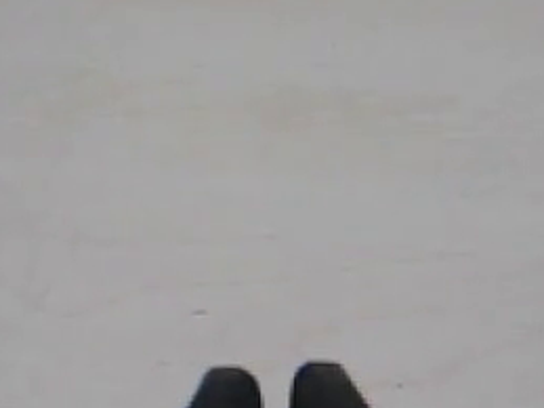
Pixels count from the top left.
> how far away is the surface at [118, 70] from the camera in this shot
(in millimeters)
Close to 343 millimeters.
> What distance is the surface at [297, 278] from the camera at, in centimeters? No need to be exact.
I'd say 30 centimeters.
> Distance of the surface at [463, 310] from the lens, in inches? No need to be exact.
Roughly 12 inches from the viewpoint.
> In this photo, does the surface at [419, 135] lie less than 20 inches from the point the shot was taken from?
yes
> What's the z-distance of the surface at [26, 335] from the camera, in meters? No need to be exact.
Its depth is about 0.29 meters.
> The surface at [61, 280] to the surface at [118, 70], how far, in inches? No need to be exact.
Just about 3 inches.
